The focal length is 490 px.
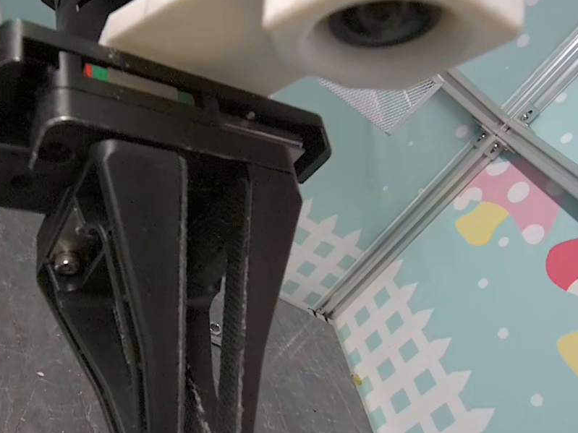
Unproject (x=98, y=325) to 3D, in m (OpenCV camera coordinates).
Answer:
(-0.057, 0.030, 0.135)

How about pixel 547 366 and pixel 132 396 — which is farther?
pixel 547 366

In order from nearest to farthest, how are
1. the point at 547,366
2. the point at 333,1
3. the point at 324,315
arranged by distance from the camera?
the point at 333,1 → the point at 547,366 → the point at 324,315

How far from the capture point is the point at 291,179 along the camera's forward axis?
143 mm

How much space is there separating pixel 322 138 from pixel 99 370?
0.313ft

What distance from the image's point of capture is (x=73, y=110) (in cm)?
10.3

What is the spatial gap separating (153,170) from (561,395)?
66.4cm

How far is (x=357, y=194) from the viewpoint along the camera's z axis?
88.1 cm

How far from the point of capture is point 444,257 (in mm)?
855

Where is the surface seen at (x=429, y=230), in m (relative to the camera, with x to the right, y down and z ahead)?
(0.235, 0.027, 0.903)

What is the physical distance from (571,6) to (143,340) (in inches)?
34.27

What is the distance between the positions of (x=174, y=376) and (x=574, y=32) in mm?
872

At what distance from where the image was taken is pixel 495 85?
32.81 inches

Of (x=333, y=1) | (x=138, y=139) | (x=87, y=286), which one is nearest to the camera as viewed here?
(x=333, y=1)

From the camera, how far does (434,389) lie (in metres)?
0.75

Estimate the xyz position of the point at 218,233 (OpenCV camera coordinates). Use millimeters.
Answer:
(-21, 4, 135)

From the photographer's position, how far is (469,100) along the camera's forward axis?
810 millimetres

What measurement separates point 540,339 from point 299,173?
62.5 centimetres

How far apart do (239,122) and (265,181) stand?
0.057 feet

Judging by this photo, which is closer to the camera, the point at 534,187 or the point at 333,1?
the point at 333,1

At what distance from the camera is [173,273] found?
0.364ft

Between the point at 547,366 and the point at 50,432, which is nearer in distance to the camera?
the point at 50,432

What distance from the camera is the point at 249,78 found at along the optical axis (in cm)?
13.2
